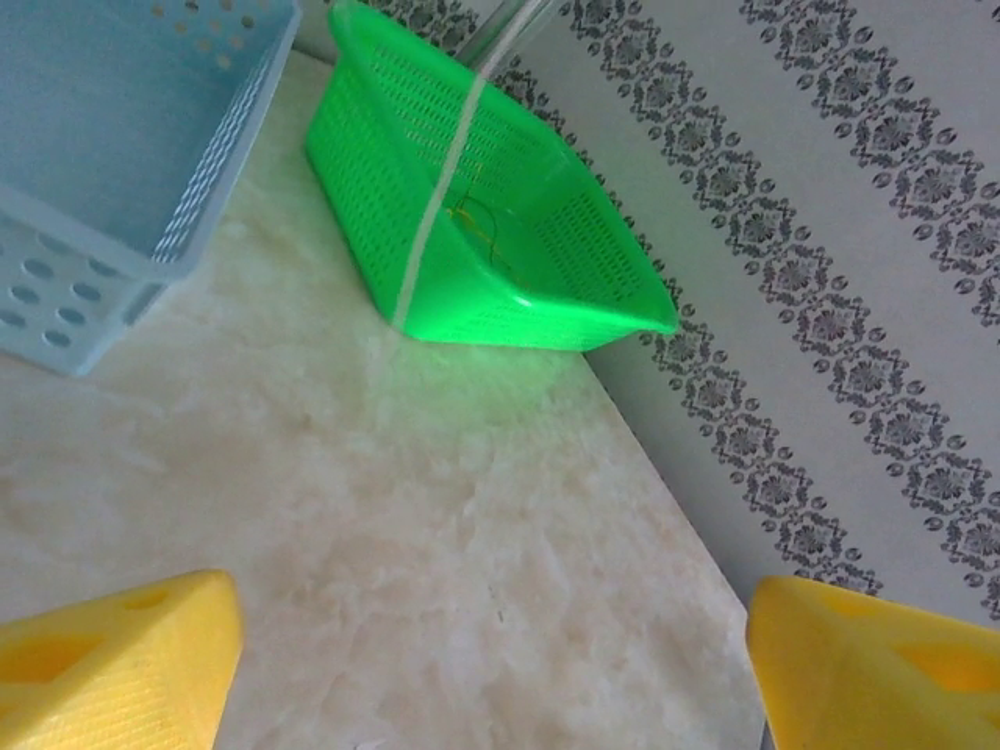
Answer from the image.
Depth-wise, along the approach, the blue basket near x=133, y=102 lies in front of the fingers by thirty-one centimetres.
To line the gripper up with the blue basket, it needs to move twenty-one centimetres left.
